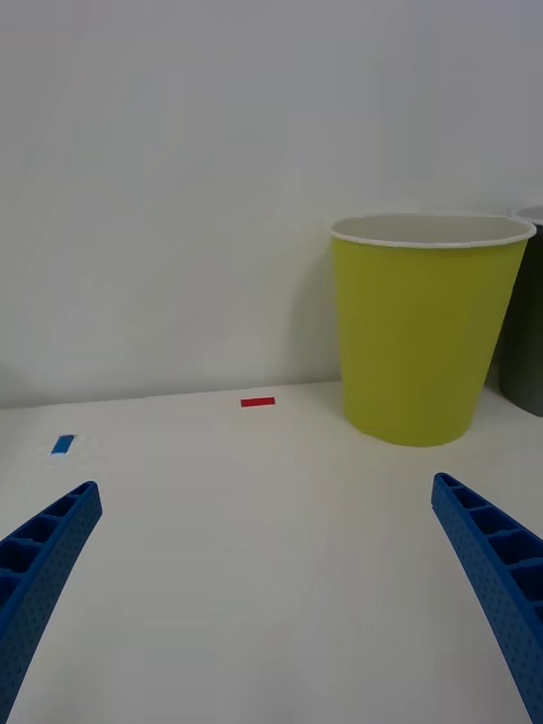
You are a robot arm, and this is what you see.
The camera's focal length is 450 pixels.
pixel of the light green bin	x=427, y=327
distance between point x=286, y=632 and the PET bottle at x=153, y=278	Not in this picture.
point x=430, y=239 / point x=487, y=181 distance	10 cm.
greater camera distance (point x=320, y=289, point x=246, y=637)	Point x=320, y=289.
